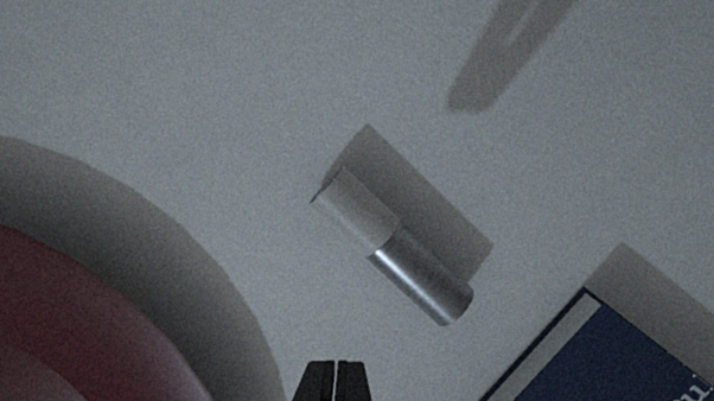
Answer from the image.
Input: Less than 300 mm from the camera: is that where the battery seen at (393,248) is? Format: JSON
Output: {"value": true}
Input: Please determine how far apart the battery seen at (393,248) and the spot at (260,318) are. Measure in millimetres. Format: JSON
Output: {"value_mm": 63}
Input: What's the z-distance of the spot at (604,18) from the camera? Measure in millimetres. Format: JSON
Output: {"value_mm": 179}
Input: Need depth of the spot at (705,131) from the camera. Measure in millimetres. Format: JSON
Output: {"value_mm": 186}
